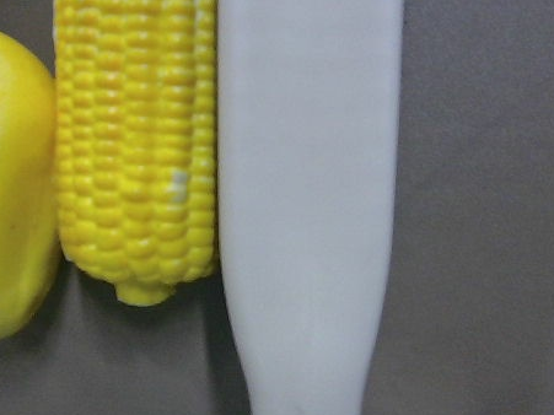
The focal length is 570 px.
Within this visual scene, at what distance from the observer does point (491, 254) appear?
0.585ft

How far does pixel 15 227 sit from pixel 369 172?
0.333 ft

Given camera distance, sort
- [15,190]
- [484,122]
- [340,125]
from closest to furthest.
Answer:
1. [340,125]
2. [15,190]
3. [484,122]

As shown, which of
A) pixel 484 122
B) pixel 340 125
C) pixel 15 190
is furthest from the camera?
pixel 484 122

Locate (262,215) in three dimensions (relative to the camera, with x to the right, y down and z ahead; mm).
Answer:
(-3, 2, 113)

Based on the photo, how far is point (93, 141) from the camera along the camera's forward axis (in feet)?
0.461

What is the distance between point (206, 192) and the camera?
14.3cm

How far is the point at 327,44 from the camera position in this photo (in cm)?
10.7

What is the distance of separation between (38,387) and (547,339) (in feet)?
0.563

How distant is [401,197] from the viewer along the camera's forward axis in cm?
17.9

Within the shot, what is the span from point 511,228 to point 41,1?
0.165 m

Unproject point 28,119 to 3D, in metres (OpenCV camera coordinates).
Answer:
(-0.066, -0.023, 0.148)

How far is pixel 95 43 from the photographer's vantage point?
0.137 metres

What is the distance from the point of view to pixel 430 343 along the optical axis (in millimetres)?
185

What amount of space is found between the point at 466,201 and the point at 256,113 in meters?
0.092

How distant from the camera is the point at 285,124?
0.359 feet

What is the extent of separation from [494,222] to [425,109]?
0.040 meters

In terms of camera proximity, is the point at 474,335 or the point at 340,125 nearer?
the point at 340,125

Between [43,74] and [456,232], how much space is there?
131 millimetres

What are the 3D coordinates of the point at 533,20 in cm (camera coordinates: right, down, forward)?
(7.4, -5.4, 16.7)

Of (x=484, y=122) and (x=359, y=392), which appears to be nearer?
(x=359, y=392)

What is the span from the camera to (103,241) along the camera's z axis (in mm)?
142

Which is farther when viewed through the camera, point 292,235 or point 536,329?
point 536,329
